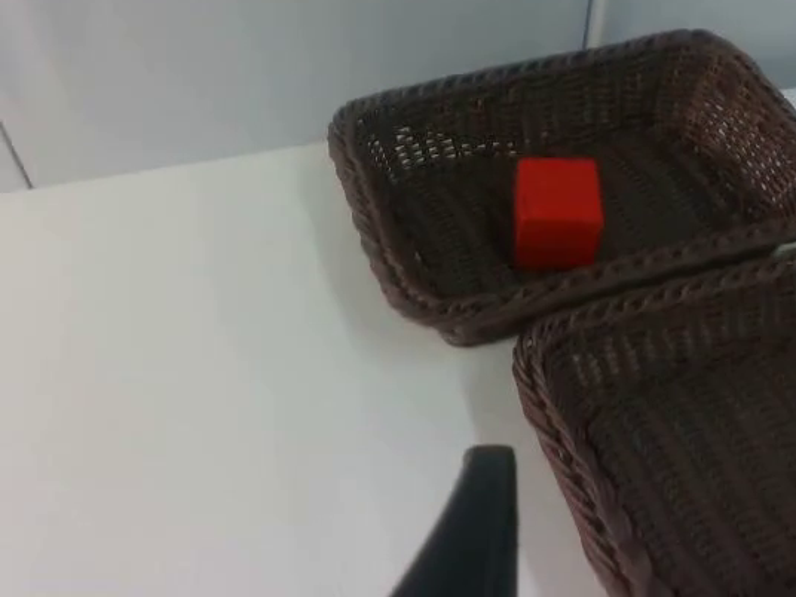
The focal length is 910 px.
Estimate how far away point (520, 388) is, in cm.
46.3
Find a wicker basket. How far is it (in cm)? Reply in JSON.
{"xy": [715, 173], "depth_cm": 62.8}
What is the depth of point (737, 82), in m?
0.620
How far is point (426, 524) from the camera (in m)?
0.478
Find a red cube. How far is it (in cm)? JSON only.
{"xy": [559, 214], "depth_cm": 52.9}
